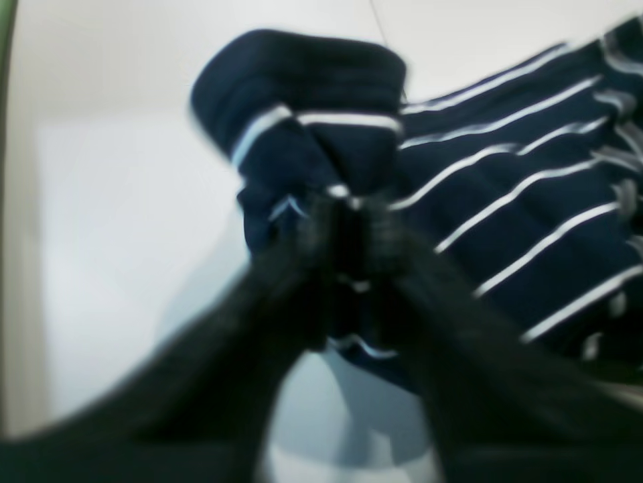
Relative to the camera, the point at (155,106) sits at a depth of 0.288 m.
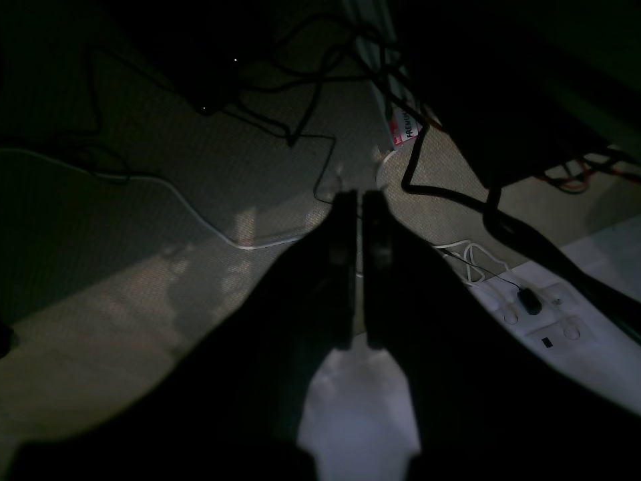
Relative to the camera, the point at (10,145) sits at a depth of 0.521 m.
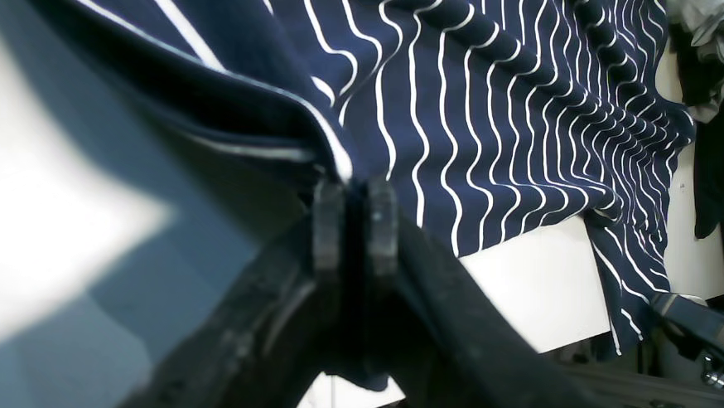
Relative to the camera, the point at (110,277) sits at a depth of 0.140 m.
